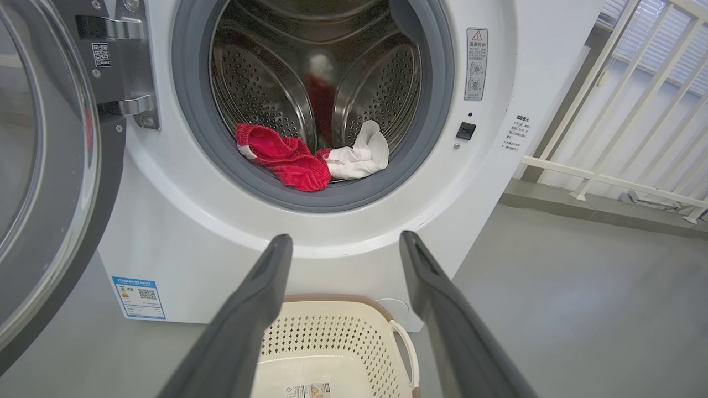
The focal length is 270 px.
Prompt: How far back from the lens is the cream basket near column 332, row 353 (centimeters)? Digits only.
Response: 48.8

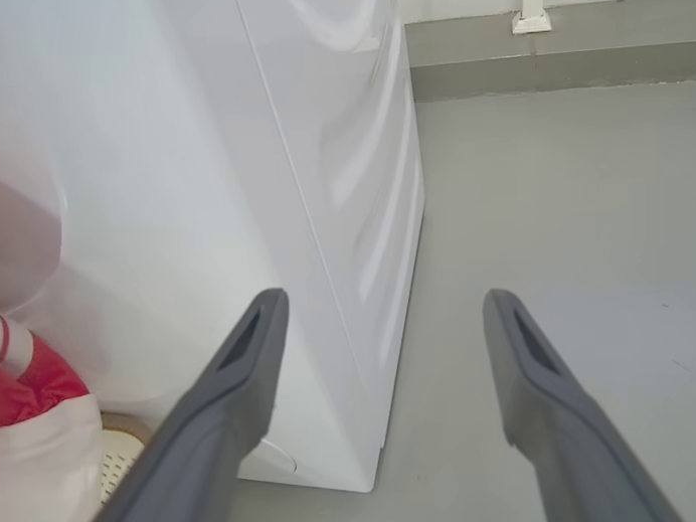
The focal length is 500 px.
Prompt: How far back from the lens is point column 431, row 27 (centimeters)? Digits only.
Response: 87.8

